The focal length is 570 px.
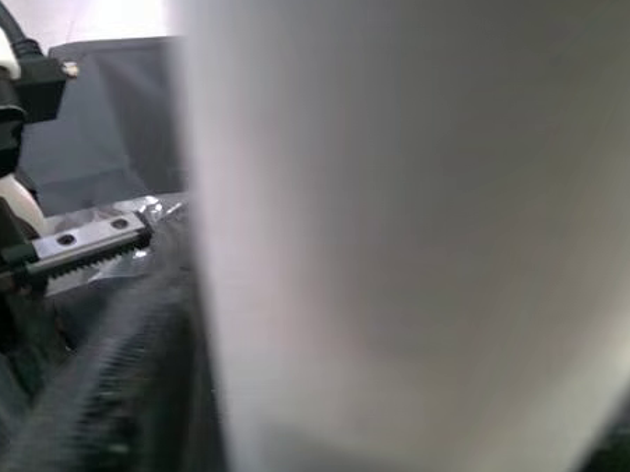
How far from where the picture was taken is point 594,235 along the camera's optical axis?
0.174 feet

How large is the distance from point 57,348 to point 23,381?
2.0 cm

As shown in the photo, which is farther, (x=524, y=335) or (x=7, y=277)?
(x=7, y=277)

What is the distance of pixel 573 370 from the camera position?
0.062 metres

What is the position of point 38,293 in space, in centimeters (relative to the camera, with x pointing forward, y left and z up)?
(16.5, 8.3, -1.7)

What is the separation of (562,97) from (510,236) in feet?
0.042

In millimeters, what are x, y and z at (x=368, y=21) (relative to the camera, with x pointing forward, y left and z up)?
(43, -4, 16)

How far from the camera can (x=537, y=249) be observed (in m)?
0.053

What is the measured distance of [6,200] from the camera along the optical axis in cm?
16.6

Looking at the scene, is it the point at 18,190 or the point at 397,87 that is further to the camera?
the point at 18,190

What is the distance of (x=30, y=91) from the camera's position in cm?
15.2

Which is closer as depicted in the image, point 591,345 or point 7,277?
point 591,345

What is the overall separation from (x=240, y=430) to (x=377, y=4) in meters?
0.048

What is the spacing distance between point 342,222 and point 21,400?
0.373 feet

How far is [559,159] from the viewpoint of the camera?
4.9 centimetres

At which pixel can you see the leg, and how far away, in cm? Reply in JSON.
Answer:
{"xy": [390, 208], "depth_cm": 5.1}

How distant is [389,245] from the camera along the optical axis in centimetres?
5.3

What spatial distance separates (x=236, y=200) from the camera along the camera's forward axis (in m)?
0.055
